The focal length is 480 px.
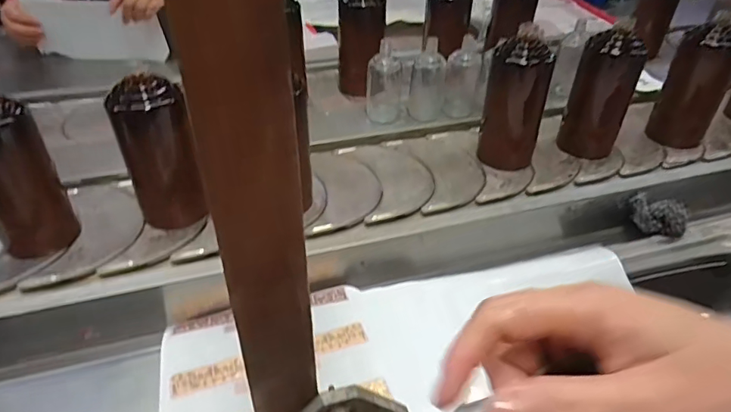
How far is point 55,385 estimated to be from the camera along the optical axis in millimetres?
459

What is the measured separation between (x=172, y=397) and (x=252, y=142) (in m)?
0.344

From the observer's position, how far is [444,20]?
83.7 centimetres

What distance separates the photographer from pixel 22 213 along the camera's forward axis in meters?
0.526

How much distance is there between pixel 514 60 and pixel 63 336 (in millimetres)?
608

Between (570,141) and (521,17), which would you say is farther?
(521,17)

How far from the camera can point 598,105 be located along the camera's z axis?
2.240 feet

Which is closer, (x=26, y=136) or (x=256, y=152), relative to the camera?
(x=256, y=152)

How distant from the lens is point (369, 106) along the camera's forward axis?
769 millimetres

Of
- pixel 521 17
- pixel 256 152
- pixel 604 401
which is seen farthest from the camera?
pixel 521 17

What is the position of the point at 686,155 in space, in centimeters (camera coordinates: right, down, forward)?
(48.1, -7.5, 72.6)

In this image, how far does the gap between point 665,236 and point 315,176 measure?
1.523 ft

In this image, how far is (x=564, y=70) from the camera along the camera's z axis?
822 millimetres

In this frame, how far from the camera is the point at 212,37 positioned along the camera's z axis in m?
0.168

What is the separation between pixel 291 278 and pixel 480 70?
626 millimetres

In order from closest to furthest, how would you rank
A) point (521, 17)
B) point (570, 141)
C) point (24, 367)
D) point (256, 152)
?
point (256, 152)
point (24, 367)
point (570, 141)
point (521, 17)

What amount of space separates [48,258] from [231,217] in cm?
44.7

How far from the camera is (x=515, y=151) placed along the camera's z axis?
0.683 m

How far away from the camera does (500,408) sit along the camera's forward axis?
18.0cm

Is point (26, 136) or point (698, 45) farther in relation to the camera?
point (698, 45)

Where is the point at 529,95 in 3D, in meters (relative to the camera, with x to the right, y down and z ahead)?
(0.215, -0.146, 0.637)

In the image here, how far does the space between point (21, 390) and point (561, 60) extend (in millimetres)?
864

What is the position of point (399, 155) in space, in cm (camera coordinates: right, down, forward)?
(5.1, -7.4, 71.4)
